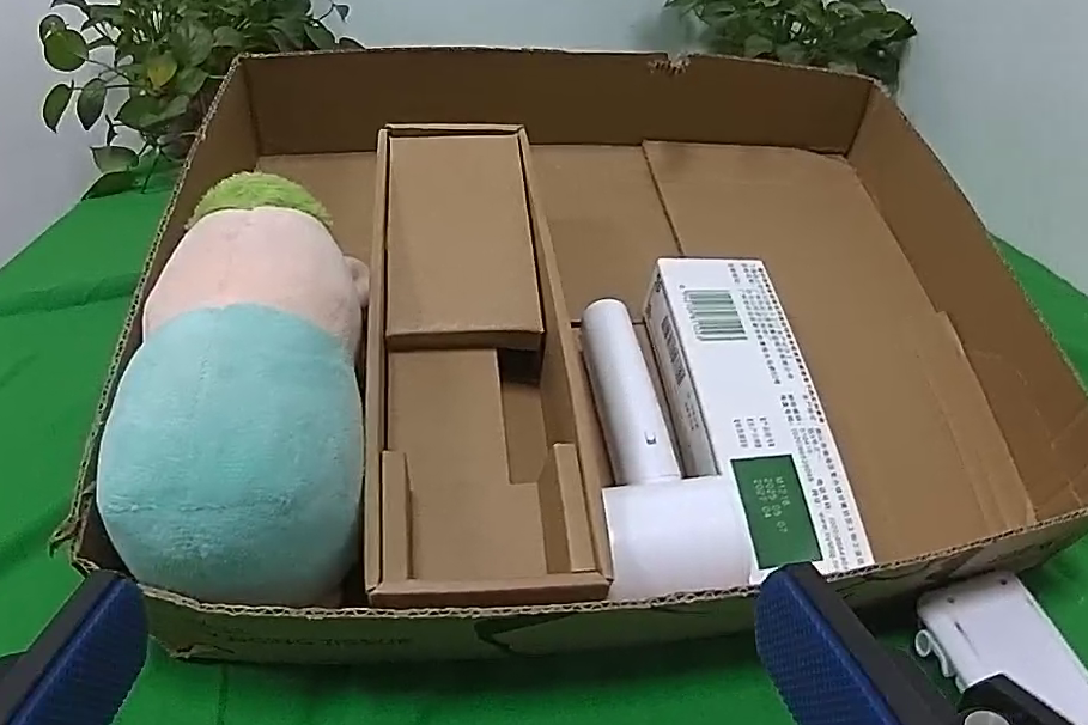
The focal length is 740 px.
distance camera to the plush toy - 21.3 cm
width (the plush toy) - 8.5 cm
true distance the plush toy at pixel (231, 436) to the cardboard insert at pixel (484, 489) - 11.1 cm
